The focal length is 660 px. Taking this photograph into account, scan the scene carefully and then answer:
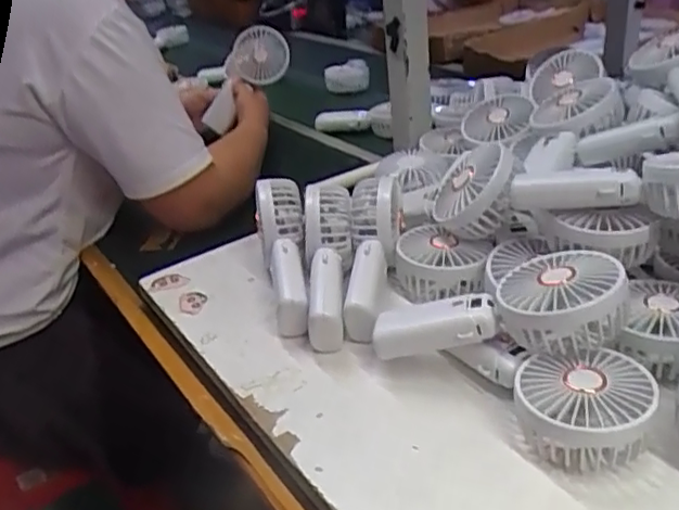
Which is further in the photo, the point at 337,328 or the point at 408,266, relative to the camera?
the point at 408,266

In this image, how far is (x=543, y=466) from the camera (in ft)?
1.40

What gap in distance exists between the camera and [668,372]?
0.49m

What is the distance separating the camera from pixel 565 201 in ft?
1.70

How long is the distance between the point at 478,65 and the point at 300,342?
3.363ft

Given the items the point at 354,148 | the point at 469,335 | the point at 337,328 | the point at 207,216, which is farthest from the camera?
the point at 354,148

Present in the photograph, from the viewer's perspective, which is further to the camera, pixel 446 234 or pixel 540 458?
pixel 446 234

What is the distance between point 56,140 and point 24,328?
0.23 m

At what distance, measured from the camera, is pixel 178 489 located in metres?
0.83

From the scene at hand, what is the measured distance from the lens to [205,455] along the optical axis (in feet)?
2.69

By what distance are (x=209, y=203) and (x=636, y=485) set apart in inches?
21.86

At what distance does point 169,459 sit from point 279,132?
603 millimetres

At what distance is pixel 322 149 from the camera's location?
1.09m

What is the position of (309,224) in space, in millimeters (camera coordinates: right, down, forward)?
(-29, -30, 631)

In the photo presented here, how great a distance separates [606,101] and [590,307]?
27.8cm

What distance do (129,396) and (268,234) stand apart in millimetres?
344

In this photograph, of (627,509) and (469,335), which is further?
(469,335)

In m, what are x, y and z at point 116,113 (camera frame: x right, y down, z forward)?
(-0.240, -0.153, 0.710)

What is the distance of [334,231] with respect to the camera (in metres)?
0.61

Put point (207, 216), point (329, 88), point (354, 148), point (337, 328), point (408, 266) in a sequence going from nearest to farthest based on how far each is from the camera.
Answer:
point (337, 328), point (408, 266), point (207, 216), point (354, 148), point (329, 88)

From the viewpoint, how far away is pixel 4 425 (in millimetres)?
852

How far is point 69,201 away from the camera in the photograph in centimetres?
78.7

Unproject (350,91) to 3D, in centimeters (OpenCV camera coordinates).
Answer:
(2.4, -33.9, 136.8)
